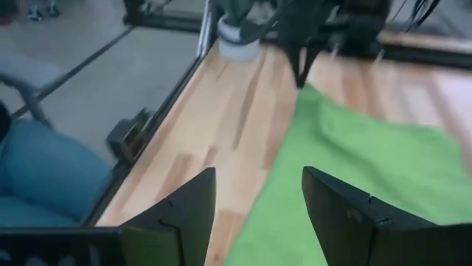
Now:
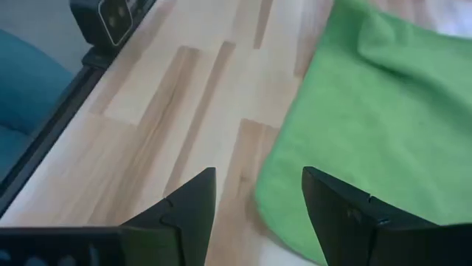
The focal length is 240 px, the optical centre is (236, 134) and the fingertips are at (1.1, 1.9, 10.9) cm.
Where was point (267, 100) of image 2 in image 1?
[239, 192]
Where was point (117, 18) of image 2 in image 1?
[134, 142]
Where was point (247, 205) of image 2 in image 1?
out of view
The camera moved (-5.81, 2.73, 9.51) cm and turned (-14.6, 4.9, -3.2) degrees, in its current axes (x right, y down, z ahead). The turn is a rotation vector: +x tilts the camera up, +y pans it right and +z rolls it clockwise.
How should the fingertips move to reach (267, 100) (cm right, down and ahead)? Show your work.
Same point in image 1: (239, 192)
Lens distortion: small
With the camera's turn undone = (239, 192) rotated by (14.6, -4.9, 3.2) degrees = (217, 129)
Parallax in x = 217 - 267 = -50 px
Pixels from centre = 217 - 236 = -19 px
Depth = (focal length * move right - pixels from centre * move ahead) / parallax = (240 * (-5.81) - (-19) * 9.51) / (-50) = (-1394.4 - (-180.69)) / (-50) = -1213.71 / (-50) = 24.3 cm
Right of the camera = (x - centre x) * depth / focal length = (267 - 236) * 24.3 / 240 = 3.1 cm
Down from the camera = (y - centre y) * depth / focal length = (100 - 134) * 24.3 / 240 = -3.4 cm
Offset = (right, down, depth) - fingertips = (3.1, -3.4, 24.3) - (1.1, 1.9, 10.9) = (2.0, -5.3, 13.4) cm
Between the fingers? no
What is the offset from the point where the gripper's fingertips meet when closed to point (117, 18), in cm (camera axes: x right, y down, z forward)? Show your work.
Same point in image 1: (134, 142)
Lens distortion: small
With the camera's turn undone = (134, 142) rotated by (14.6, -4.9, 3.2) degrees = (107, 72)
Parallax in y = 72 - 18 = 54 px
Pixels from centre = 72 - 134 = -62 px
Depth = (focal length * move down - pixels from centre * move ahead) / parallax = (240 * 2.73 - (-62) * 9.51) / 54 = (655.2 - (-589.62)) / 54 = 1244.82 / 54 = 23.1 cm
Right of the camera = (x - centre x) * depth / focal length = (117 - 236) * 23.1 / 240 = -11.5 cm
Down from the camera = (y - centre y) * depth / focal length = (18 - 134) * 23.1 / 240 = -11.2 cm
Offset = (right, down, depth) - fingertips = (-11.5, -11.2, 23.1) - (1.1, 1.9, 10.9) = (-12.6, -13.1, 12.2) cm
Between the fingers? no
